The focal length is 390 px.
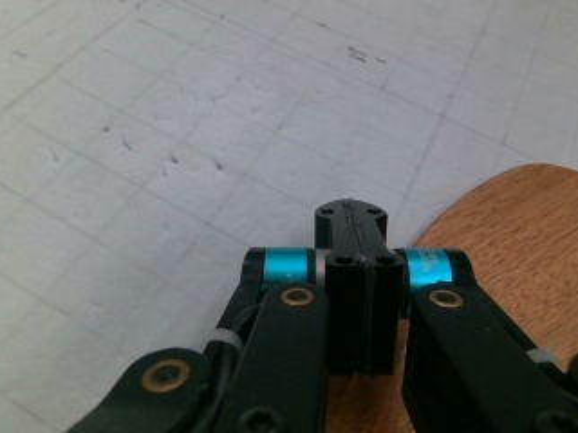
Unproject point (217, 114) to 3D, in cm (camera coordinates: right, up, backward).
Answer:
(-2.4, 3.5, -13.4)

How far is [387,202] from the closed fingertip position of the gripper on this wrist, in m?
0.022

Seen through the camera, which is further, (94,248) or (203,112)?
(203,112)

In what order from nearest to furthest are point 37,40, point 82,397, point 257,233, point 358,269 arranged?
point 358,269 < point 82,397 < point 257,233 < point 37,40

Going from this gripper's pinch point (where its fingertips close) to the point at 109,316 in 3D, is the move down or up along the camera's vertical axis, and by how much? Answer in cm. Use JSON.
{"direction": "down", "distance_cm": 1.8}

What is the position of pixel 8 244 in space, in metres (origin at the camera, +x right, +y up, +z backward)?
(-0.076, -0.008, -0.109)

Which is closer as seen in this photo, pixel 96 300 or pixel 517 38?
pixel 96 300

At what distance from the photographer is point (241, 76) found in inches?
5.63

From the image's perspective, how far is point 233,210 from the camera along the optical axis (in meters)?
0.118

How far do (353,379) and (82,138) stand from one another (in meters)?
0.108

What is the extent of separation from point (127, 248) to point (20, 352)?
34 mm

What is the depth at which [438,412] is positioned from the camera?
0.198 feet

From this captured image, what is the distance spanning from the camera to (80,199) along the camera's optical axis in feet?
0.383

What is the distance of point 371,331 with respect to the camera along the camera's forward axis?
0.073 m

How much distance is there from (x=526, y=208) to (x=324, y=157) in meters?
0.062

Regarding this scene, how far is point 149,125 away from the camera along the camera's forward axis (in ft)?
0.428

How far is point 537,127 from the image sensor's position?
0.141 m

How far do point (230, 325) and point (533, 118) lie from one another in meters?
0.140

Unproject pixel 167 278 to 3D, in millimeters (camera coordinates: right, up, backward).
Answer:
(-33, -17, -107)

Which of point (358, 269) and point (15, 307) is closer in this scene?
point (358, 269)

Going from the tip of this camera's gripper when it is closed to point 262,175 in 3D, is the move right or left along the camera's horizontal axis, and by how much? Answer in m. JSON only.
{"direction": "left", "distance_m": 0.024}

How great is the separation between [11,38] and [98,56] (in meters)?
0.031

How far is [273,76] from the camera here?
0.144 metres

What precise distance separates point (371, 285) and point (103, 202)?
0.276 ft

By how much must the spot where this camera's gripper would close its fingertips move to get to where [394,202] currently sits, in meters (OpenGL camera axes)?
(0.018, 0.012, -0.009)

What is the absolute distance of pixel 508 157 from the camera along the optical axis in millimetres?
134

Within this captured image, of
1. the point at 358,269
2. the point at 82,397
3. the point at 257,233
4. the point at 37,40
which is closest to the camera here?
the point at 358,269
